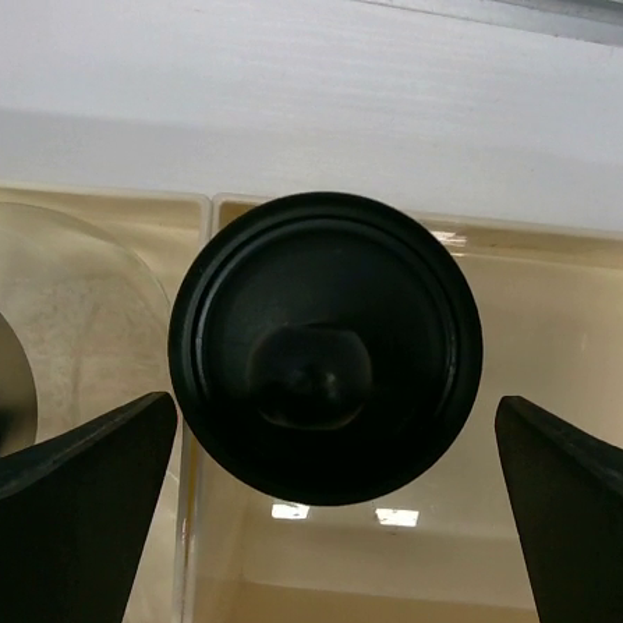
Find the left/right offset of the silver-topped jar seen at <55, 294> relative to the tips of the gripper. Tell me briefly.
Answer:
Looks like 0.114 m left.
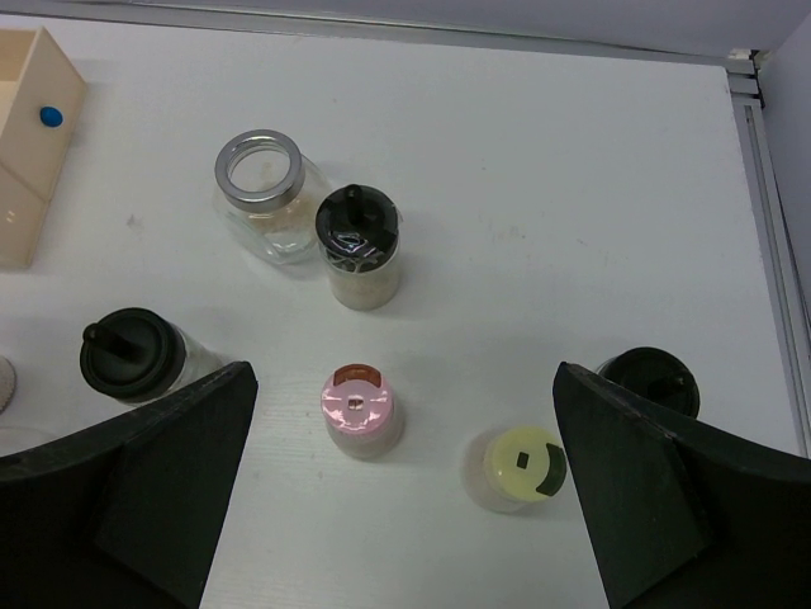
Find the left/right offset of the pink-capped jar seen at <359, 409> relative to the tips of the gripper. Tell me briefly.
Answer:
Looks like 0.027 m left.
